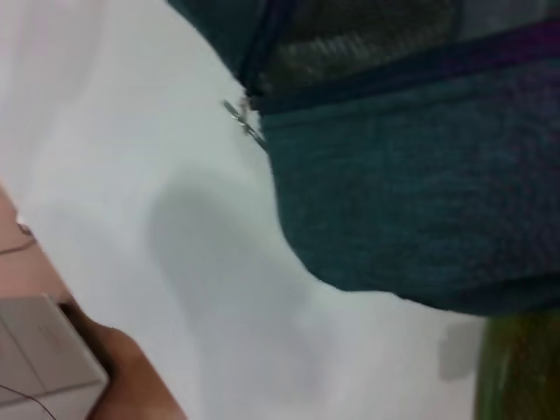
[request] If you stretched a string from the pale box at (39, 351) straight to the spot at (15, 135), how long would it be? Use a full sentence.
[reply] The vector from the pale box at (39, 351) to the spot at (15, 135) has a length of 97.5 cm.
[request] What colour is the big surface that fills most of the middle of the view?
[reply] White
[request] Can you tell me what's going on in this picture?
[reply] A blurry, tilted close-up shows part of an open dark teal fabric pouch with a zip over a white surface, with a pale boxy object on a brownish floor in the lower left corner.
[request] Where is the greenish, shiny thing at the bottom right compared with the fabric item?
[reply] It is just below the fabric item, at the right edge of the picture.
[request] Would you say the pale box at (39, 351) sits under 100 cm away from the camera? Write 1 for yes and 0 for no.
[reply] 0
